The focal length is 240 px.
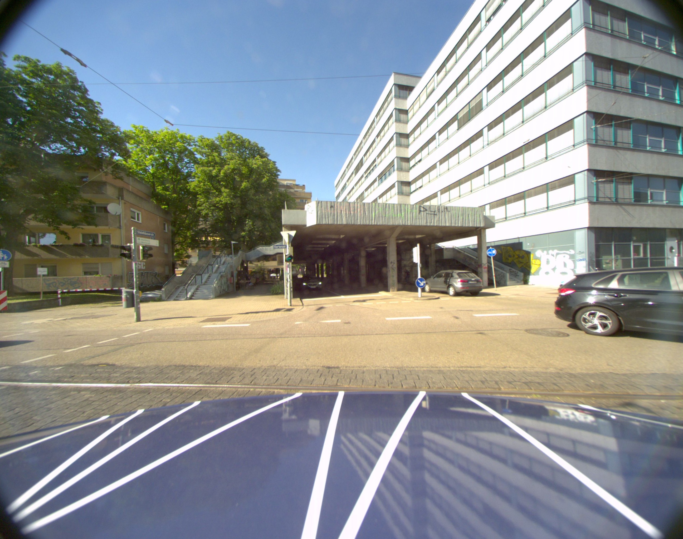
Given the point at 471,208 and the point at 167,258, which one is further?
the point at 167,258

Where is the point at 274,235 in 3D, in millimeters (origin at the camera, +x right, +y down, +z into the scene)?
(-11193, -5920, 39064)

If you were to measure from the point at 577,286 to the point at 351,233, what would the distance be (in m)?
13.9

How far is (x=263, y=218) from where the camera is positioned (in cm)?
3213

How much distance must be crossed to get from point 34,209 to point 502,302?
29.4m

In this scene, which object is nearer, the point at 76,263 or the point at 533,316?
the point at 533,316

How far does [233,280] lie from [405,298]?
52.0 feet

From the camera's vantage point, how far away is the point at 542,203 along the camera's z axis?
18469mm

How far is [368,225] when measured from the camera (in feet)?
50.7

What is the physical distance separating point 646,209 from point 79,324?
33185 millimetres

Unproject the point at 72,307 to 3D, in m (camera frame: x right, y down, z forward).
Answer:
(-17.21, 2.27, 15.24)

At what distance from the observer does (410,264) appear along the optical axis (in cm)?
3371

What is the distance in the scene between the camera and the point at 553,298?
5.80m

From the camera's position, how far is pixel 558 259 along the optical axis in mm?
17404

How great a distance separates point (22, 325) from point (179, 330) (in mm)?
8144

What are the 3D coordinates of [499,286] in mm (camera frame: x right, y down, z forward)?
(13017, 1175, 19861)

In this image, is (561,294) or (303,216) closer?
(561,294)

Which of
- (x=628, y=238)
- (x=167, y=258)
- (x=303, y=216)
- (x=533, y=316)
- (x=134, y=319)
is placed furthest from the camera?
(x=167, y=258)

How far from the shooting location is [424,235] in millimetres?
21833

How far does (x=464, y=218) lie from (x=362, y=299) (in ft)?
30.7

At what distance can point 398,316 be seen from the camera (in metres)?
8.88

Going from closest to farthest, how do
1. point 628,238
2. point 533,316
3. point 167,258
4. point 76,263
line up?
1. point 533,316
2. point 628,238
3. point 76,263
4. point 167,258

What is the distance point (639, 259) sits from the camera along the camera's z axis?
1704cm
